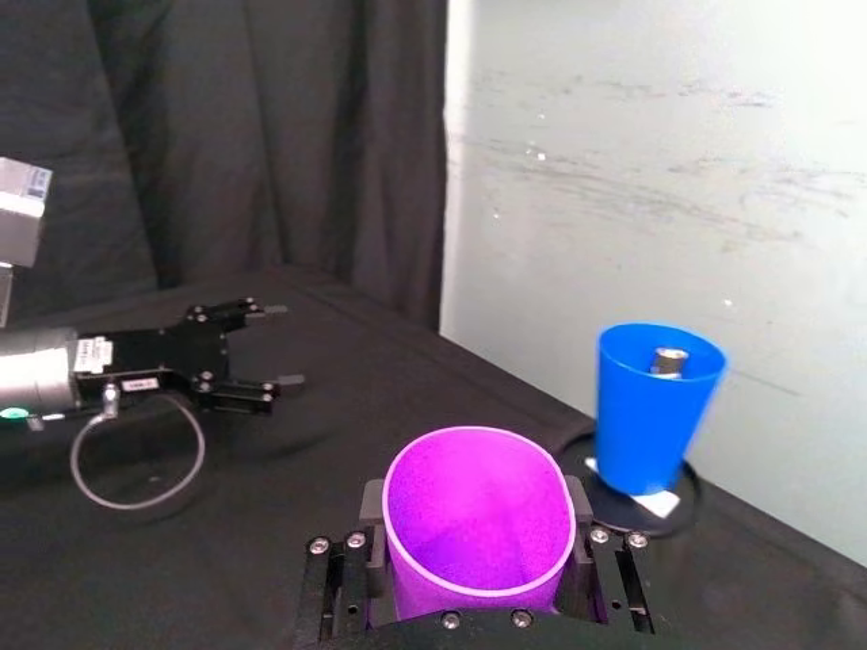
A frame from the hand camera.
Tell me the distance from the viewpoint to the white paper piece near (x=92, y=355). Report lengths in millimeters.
366
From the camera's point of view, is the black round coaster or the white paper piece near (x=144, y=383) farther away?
white paper piece
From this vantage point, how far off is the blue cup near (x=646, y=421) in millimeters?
266
